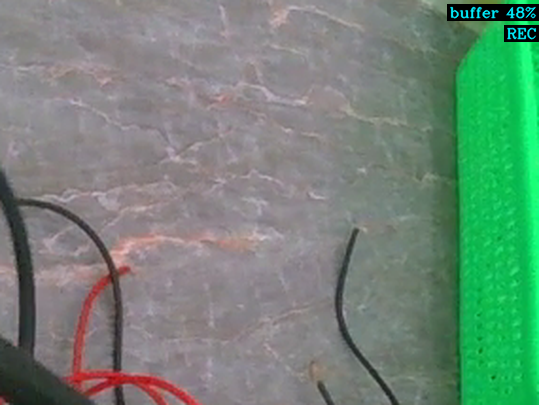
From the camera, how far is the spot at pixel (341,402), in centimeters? about 38.0 centimetres
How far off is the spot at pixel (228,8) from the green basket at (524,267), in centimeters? about 23.6 centimetres
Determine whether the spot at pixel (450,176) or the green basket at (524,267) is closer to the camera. the green basket at (524,267)
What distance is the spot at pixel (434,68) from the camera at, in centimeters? about 53.4 centimetres
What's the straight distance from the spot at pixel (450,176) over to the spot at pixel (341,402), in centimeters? about 18.6 centimetres
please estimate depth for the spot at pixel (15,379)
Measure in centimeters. about 5.4 centimetres
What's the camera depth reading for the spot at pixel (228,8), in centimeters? about 46.4 centimetres
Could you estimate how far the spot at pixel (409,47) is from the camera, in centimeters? about 53.1 centimetres
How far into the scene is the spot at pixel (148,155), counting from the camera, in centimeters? about 39.1 centimetres
